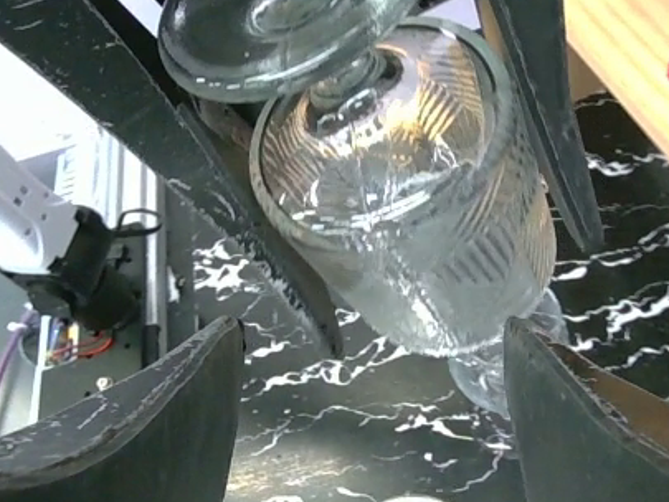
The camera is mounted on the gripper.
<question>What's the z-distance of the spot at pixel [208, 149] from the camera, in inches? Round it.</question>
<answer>Close to 6 in.</answer>
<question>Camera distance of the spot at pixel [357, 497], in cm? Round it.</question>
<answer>The depth is 53 cm.</answer>
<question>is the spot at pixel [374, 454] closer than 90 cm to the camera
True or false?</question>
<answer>True</answer>
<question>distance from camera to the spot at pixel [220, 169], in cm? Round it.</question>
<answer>15 cm, roughly.</answer>
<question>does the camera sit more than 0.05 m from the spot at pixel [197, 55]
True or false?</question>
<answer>True</answer>
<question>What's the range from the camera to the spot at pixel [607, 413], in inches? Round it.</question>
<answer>Approximately 3 in.</answer>
